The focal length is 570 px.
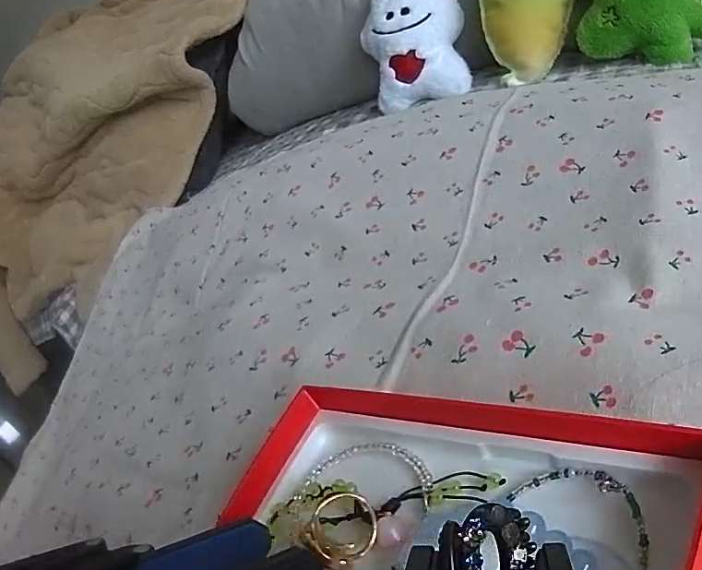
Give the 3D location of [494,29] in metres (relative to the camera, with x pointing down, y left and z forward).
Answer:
(-0.269, -0.128, 0.532)

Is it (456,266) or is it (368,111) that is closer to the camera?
(456,266)

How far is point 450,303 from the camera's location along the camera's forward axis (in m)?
0.318

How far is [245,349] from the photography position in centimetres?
39.8

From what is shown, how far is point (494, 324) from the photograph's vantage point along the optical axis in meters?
0.282

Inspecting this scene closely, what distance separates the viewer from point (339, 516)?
20.4 centimetres

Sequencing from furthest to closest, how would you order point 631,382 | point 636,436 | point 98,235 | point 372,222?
point 98,235
point 372,222
point 631,382
point 636,436

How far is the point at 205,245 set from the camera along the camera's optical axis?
587 millimetres

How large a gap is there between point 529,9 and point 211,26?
53.4 cm

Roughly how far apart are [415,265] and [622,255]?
143mm

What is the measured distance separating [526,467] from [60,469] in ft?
1.436

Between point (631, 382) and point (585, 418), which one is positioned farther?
point (631, 382)

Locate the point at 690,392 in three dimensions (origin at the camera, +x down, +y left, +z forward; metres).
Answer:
(0.039, -0.133, 0.192)

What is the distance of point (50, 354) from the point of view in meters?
1.160

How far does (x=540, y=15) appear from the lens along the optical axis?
51.0 centimetres

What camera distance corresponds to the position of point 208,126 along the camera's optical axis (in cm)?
88.1

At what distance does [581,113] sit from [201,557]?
0.356 metres
